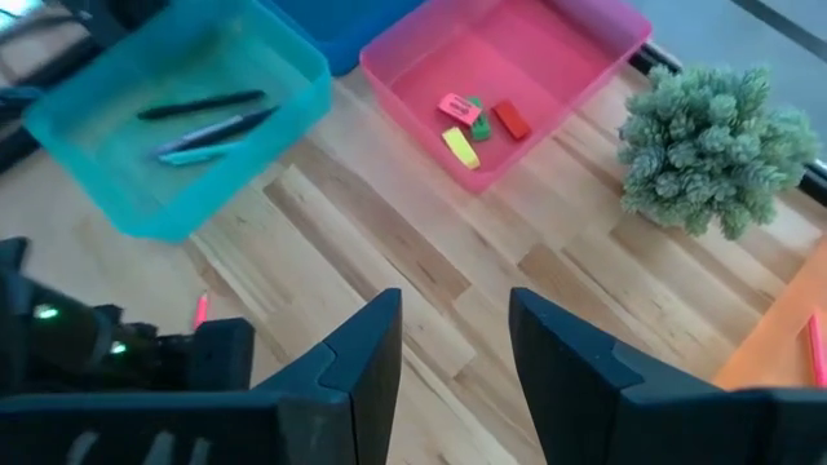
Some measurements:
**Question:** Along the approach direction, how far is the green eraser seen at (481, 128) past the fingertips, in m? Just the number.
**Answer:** 0.377

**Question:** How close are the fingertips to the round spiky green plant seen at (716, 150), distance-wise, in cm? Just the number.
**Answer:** 30.7

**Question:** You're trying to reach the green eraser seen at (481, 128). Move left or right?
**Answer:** right

